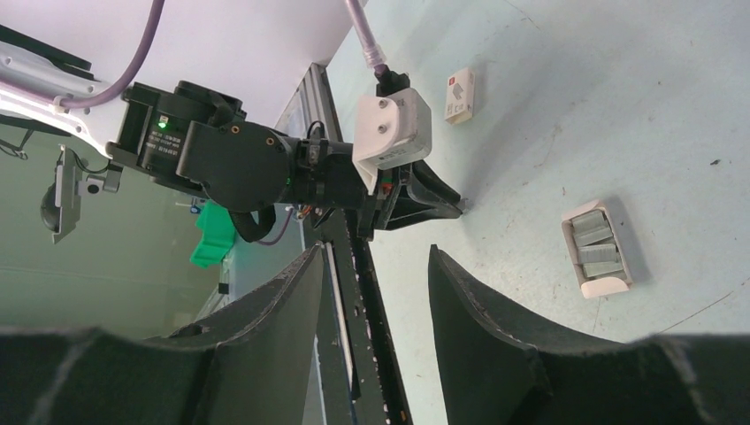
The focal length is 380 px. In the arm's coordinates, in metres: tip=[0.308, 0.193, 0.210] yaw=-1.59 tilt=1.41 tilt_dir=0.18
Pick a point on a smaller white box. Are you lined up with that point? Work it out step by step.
Smaller white box: at (459, 97)
Spot straight below the gripper: (601, 310)
Error right in the image ≈ -0.084 m
Error up in the image ≈ 0.233 m
Image right, in the arm's axes = (cos(yaw), sin(yaw)) = (cos(-1.59), sin(-1.59)) = (-0.019, -1.000)
Image up, in the arm's axes = (-sin(yaw), cos(yaw)) = (1.000, -0.019)
Move = error right × image right + error up × image up = -0.084 × (-0.019, -1.000) + 0.233 × (1.000, -0.019) = (0.235, 0.080) m
Goal = tip + move = (0.308, 0.193) + (0.235, 0.080) = (0.543, 0.273) m
Distance to move = √(0.235² + 0.080²) = 0.248 m
Lined up (within 0.02 m)? 0.248 ≥ 0.02, so no
